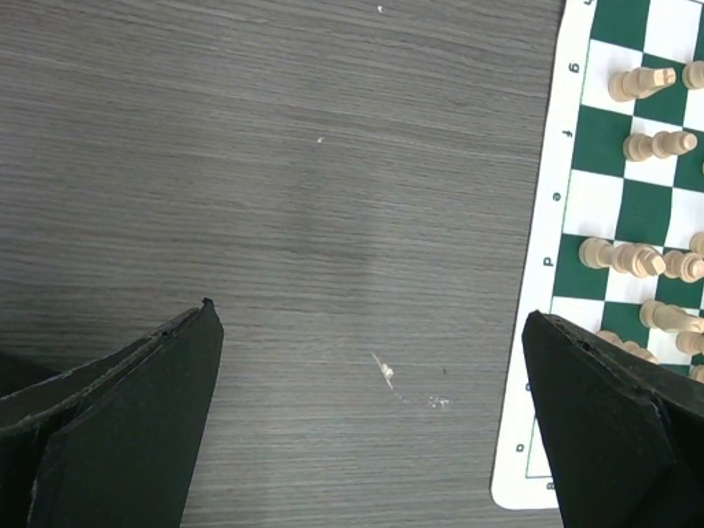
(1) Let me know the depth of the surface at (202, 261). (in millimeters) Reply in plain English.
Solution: Looking through the camera, the surface at (202, 261) is about 265 mm away.
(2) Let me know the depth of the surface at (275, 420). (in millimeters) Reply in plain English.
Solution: Looking through the camera, the surface at (275, 420) is about 283 mm away.
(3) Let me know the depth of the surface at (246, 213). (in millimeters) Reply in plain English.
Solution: Looking through the camera, the surface at (246, 213) is about 267 mm away.
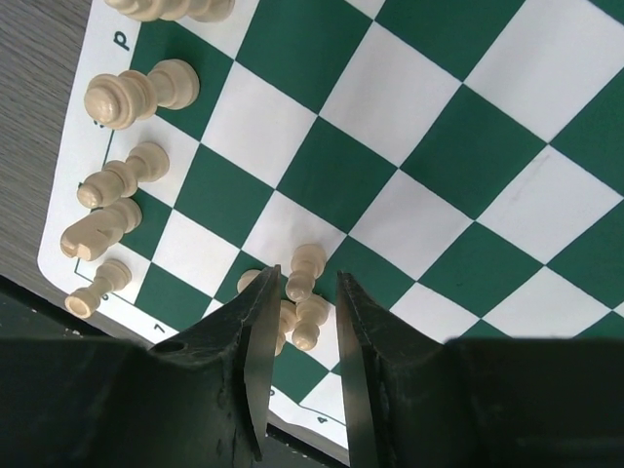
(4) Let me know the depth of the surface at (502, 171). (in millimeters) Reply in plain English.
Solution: Looking through the camera, the surface at (502, 171) is about 141 mm away.
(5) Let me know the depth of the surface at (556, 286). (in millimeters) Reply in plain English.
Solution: Looking through the camera, the surface at (556, 286) is about 159 mm away.
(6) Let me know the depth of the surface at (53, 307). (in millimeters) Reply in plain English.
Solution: Looking through the camera, the surface at (53, 307) is about 237 mm away.
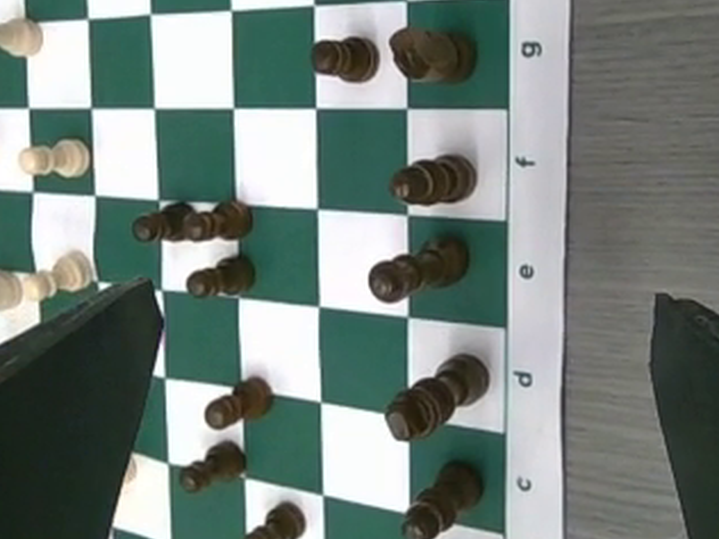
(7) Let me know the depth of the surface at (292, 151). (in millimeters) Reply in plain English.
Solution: Looking through the camera, the surface at (292, 151) is about 332 mm away.
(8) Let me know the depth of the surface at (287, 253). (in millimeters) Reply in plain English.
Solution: Looking through the camera, the surface at (287, 253) is about 340 mm away.
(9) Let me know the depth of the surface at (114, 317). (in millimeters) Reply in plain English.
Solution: Looking through the camera, the surface at (114, 317) is about 134 mm away.
